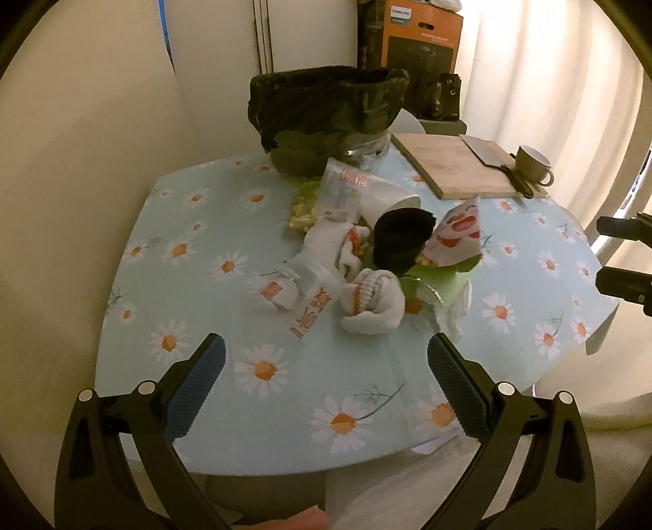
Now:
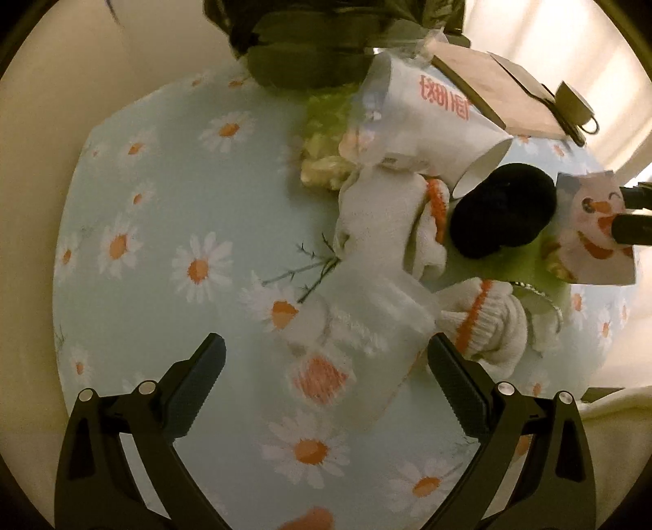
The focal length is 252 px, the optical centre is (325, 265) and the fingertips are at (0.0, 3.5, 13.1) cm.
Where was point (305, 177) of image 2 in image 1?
[291, 224]
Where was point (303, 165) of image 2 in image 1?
[291, 218]
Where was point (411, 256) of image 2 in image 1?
[338, 260]
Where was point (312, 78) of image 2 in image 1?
[305, 170]
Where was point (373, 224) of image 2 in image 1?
[317, 243]
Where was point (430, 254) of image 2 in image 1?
[346, 258]
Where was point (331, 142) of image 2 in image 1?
[307, 207]
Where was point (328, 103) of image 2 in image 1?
[310, 186]
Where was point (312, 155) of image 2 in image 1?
[297, 214]
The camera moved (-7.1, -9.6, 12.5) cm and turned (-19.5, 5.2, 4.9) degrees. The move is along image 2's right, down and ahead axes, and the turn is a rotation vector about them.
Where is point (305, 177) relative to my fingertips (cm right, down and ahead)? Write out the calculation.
Same point in image 1: (291, 224)
Lens distortion: small
With the camera's turn undone = (291, 224) rotated by (19.5, -5.2, -4.9) degrees = (253, 130)
Parallax in x = 253 − 305 = -52 px
Pixels from centre = 253 − 325 = -72 px
Depth = (focal length × move right − pixels from centre × move ahead) / parallax = (252 × (-7.1) − (-72) × 12.5) / (-52) = (-1789.2 − (-900)) / (-52) = -889.2 / (-52) = 17.1 cm
Right of the camera ≈ -1.4 cm
Down from the camera ≈ -6.3 cm
Offset = (right, down, depth) − fingertips = (-1.4, -6.3, 17.1) − (0.0, 3.5, 13.1) = (-1.4, -9.8, 4.0) cm
If I closed now, would that point be between the fingertips? no
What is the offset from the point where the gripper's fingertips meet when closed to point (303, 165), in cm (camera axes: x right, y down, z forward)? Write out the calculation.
Same point in image 1: (291, 218)
Lens distortion: small
With the camera's turn undone = (291, 218) rotated by (19.5, -5.2, -4.9) degrees = (252, 122)
Parallax in x = 252 − 303 = -51 px
Pixels from centre = 252 − 325 = -73 px
Depth = (focal length × move right − pixels from centre × move ahead) / parallax = (252 × (-7.1) − (-73) × 12.5) / (-51) = (-1789.2 − (-912.5)) / (-51) = -876.7 / (-51) = 17.2 cm
Right of the camera ≈ -1.6 cm
Down from the camera ≈ -7.3 cm
Offset = (right, down, depth) − fingertips = (-1.6, -7.3, 17.2) − (0.0, 3.5, 13.1) = (-1.6, -10.8, 4.1) cm
If I closed now, would that point be between the fingertips? no
